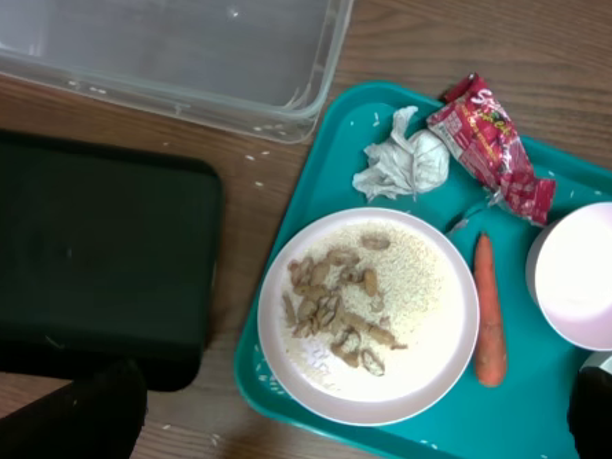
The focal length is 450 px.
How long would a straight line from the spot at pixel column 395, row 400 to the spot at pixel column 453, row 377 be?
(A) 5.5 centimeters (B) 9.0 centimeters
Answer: (A)
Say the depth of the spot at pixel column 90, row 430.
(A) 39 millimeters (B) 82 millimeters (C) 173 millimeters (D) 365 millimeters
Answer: (B)
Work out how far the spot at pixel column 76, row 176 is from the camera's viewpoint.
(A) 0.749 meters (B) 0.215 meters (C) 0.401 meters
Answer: (C)
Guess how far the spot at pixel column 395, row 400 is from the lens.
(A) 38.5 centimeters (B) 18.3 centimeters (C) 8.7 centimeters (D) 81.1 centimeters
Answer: (A)
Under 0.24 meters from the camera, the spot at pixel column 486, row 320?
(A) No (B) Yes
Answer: (A)
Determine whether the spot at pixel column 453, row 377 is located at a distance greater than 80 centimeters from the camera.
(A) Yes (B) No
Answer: (B)
